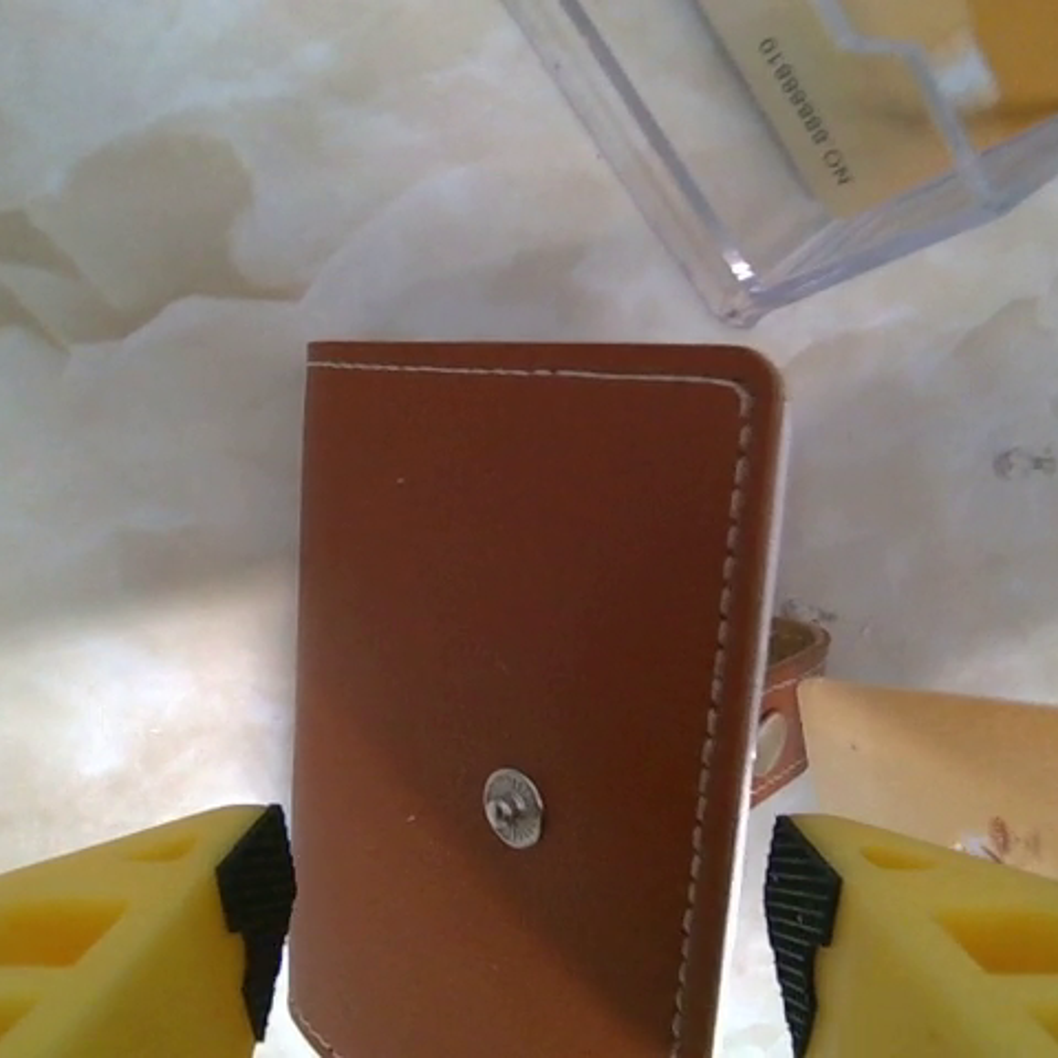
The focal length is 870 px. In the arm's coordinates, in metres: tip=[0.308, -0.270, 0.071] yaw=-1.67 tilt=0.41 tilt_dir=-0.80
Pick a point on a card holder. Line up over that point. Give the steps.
Card holder: at (534, 605)
Where the gripper would land: (530, 852)
Offset right in the picture ≈ 0.001 m
Offset up in the picture ≈ 0.027 m
Picture right, in the arm's axes = (cos(yaw), sin(yaw)) = (cos(-1.67), sin(-1.67)) = (-0.099, -0.995)
Picture up, in the arm's axes = (-sin(yaw), cos(yaw)) = (0.995, -0.099)
Move = offset right × picture right + offset up × picture up = 0.001 × (-0.099, -0.995) + 0.027 × (0.995, -0.099) = (0.027, -0.004) m
Target = tip + move = (0.308, -0.270) + (0.027, -0.004) = (0.335, -0.274) m
Distance to move = √(0.027² + (-0.004)²) = 0.027 m
Lined up before the move (within 0.02 m)? 0.027 ≥ 0.02, so no
